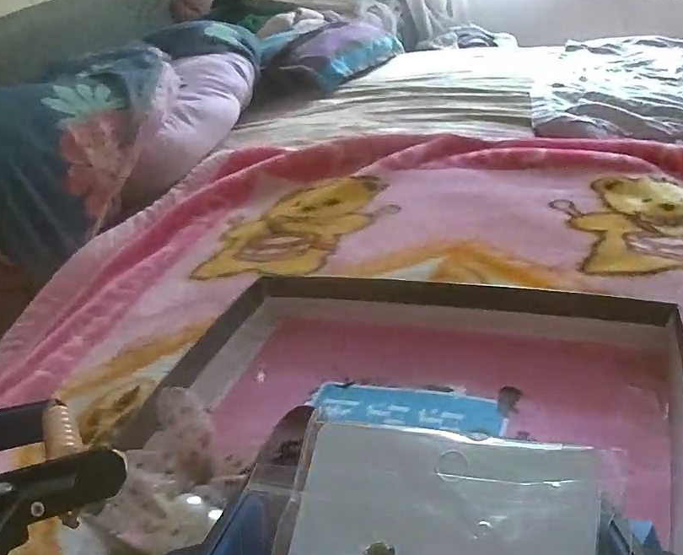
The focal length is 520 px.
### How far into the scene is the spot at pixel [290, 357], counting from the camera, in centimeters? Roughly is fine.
That's 37 centimeters.

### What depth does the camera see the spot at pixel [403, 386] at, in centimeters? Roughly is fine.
Estimated at 31 centimeters.

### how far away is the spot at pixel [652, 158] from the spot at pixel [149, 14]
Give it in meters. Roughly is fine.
~1.93 meters

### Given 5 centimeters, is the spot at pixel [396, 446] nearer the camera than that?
no

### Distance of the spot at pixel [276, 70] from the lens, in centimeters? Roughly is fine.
Estimated at 125 centimeters.

